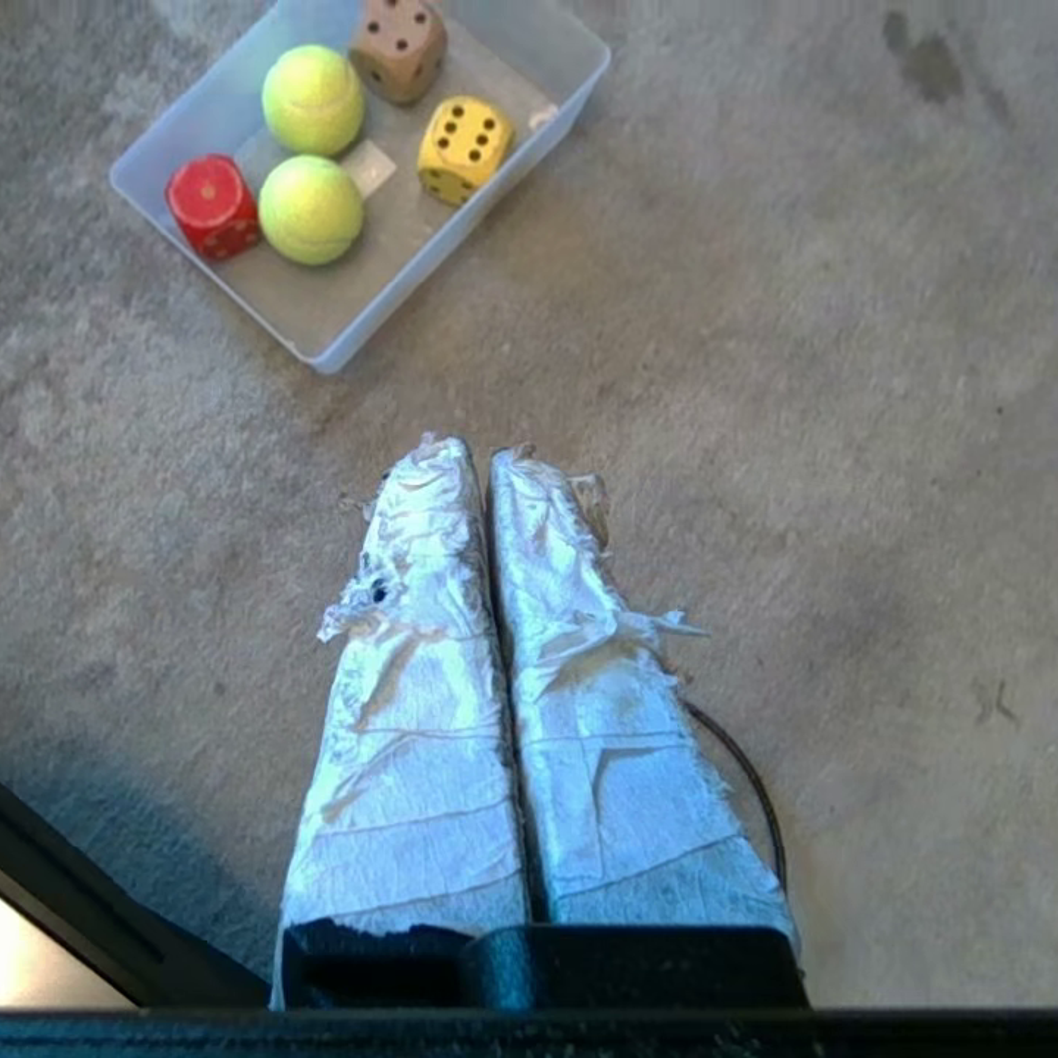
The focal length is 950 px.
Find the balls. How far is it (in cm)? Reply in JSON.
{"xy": [312, 100], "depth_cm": 59.0}
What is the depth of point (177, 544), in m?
0.628
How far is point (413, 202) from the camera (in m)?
0.638
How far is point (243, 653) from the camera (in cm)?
62.0
